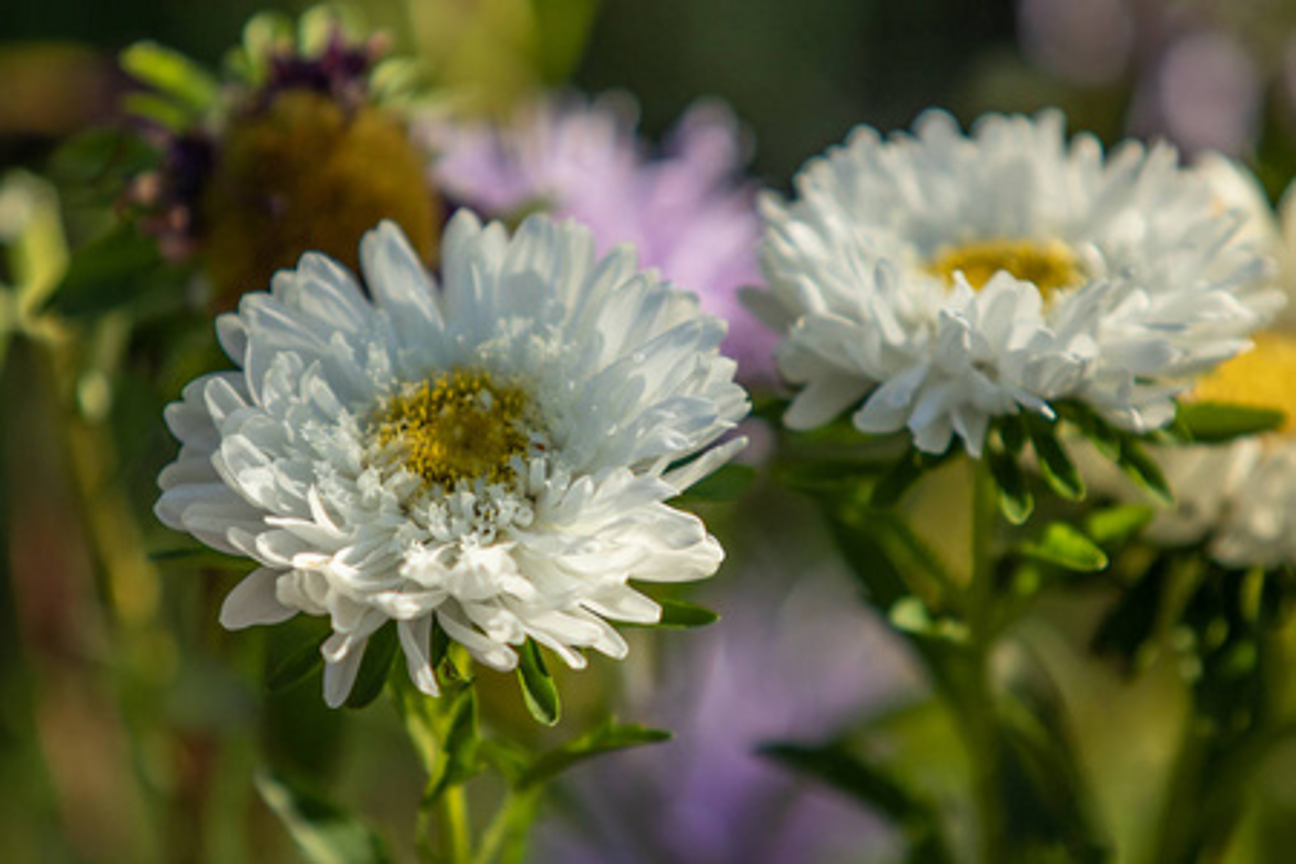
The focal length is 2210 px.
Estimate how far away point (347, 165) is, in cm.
28.9
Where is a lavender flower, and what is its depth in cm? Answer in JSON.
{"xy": [623, 194], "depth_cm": 36.6}
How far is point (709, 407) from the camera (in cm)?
23.0
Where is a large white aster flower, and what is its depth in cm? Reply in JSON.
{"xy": [459, 444], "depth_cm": 24.8}
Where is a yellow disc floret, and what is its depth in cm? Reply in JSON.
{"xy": [459, 427], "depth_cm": 24.8}
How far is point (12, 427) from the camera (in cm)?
41.6
